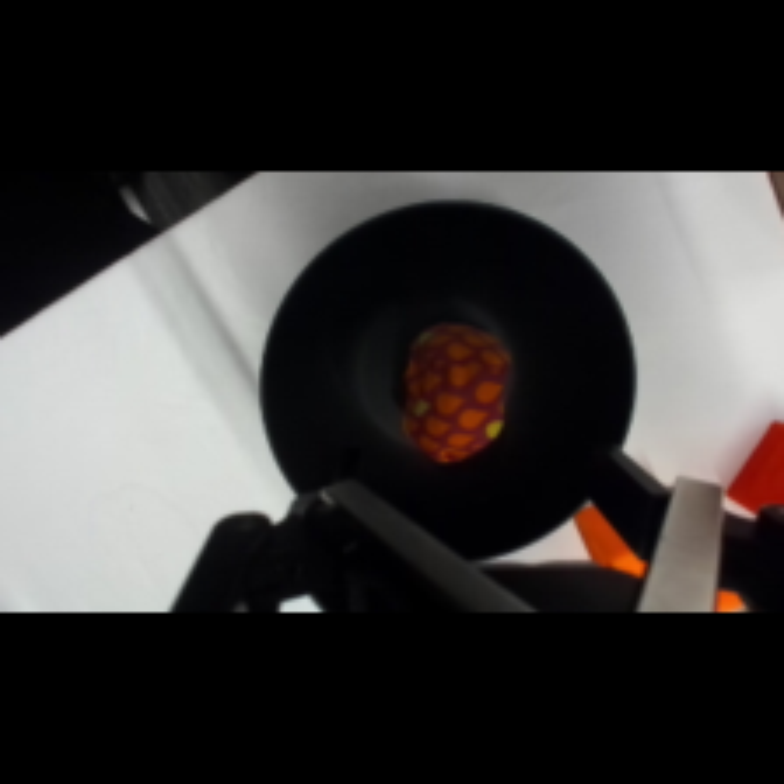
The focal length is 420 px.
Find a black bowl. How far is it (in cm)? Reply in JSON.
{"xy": [337, 348], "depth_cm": 24.6}
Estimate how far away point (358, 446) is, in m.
0.255
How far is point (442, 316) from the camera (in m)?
0.249
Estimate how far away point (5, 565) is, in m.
0.298
